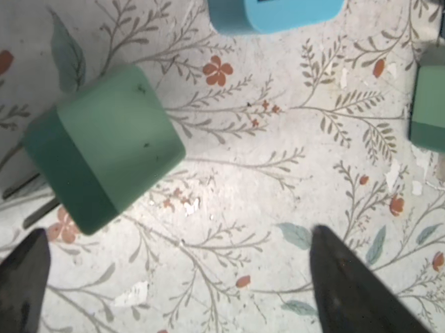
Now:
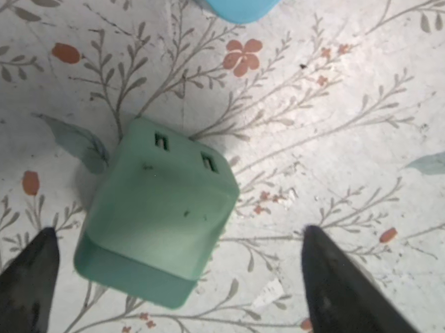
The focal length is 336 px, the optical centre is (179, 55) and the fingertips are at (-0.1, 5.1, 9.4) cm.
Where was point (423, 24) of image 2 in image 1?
[322, 123]
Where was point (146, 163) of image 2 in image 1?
[141, 86]
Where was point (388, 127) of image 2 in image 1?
[277, 185]
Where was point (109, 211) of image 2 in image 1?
[90, 103]
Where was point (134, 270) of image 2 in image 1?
[74, 170]
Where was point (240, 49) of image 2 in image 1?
[218, 66]
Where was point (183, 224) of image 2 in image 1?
[137, 153]
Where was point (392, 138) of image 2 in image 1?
[277, 196]
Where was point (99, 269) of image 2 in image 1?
[45, 150]
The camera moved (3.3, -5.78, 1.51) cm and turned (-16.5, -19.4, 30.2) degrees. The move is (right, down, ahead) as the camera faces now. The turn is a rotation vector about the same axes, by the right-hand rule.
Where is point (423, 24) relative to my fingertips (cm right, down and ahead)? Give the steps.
Same point in image 1: (322, 123)
Lens distortion: small
Corrected for the turn = (322, 123) rotated by (16.5, 19.4, -30.2) degrees = (478, -105)
Disparity in y = -105 - 24 = -129 px
Pixels from centre = -105 - 55 = -160 px
Depth = (focal length * move down - pixels from centre * move ahead) / disparity = (336 * (-5.78) - (-160) * 1.51) / (-129) = (-1942.08 - (-241.6)) / (-129) = -1700.48 / (-129) = 13.2 cm
Right of the camera = (x - centre x) * depth / focal length = (423 - 179) * 13.2 / 336 = 9.6 cm
Down from the camera = (y - centre y) * depth / focal length = (24 - 55) * 13.2 / 336 = -1.2 cm
Offset = (right, down, depth) - fingertips = (9.6, -1.2, 13.2) - (-0.1, 5.1, 9.4) = (9.7, -6.3, 3.8) cm
Would closing now pinch that exact spot? no
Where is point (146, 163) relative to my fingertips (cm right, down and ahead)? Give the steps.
Same point in image 1: (141, 86)
Lens distortion: small
Corrected for the turn = (141, 86) rotated by (16.5, 19.4, -30.2) degrees = (248, -23)
Disparity in y = -23 - 163 = -186 px
Pixels from centre = -23 - 55 = -78 px
Depth = (focal length * move down - pixels from centre * move ahead) / disparity = (336 * (-5.78) - (-78) * 1.51) / (-186) = (-1942.08 - (-117.78)) / (-186) = -1824.3 / (-186) = 9.8 cm
Right of the camera ~ -1.0 cm
Down from the camera ~ 2.9 cm
Offset = (right, down, depth) - fingertips = (-1.0, 2.9, 9.8) - (-0.1, 5.1, 9.4) = (-0.9, -2.2, 0.4) cm
Would closing now pinch that exact spot? maybe
